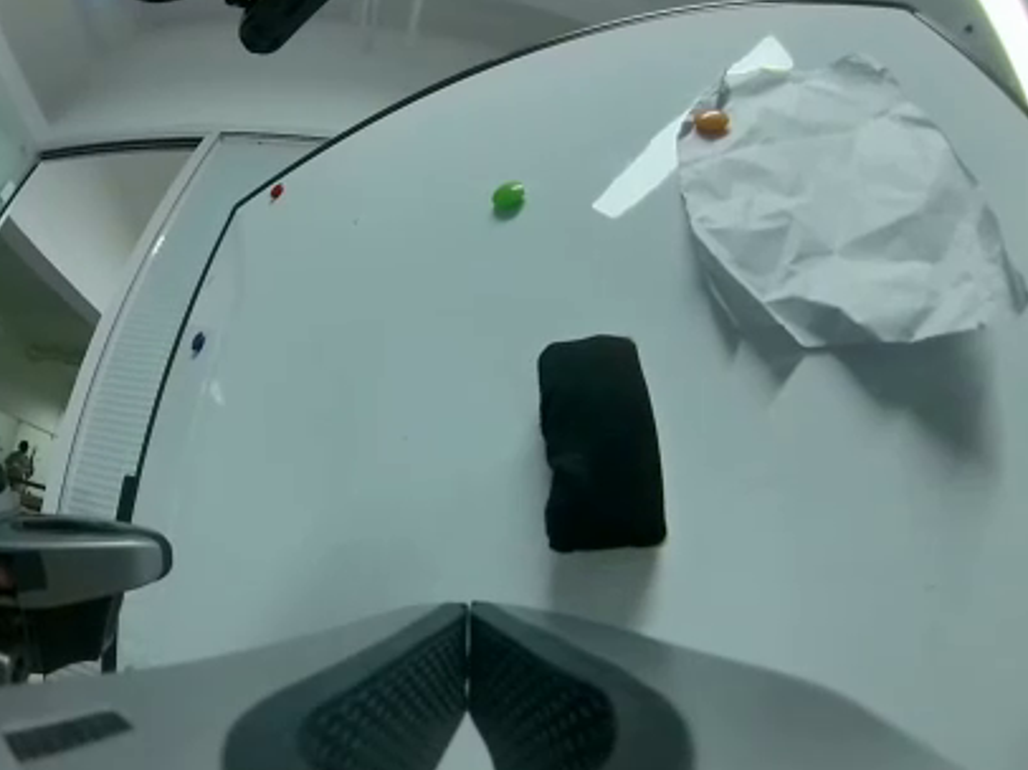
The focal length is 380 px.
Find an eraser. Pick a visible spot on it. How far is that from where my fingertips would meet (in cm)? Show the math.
Where the fingertips would meet: pixel (447, 601), depth ≈ 10.7 cm
Eraser: pixel (601, 444), depth ≈ 17.4 cm
Ahead = object depth − fingertip depth = 17.4 − 10.7 = 6.7 cm
Right of the fingertips ≈ 6.8 cm
Down from the fingertips ≈ -4.2 cm
Distance = √(ahead² + right² + down²) = √(6.7² + 6.8² + (-4.2)²) = 10.4 cm
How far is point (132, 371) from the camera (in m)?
0.756
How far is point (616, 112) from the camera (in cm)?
28.7
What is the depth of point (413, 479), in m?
0.265
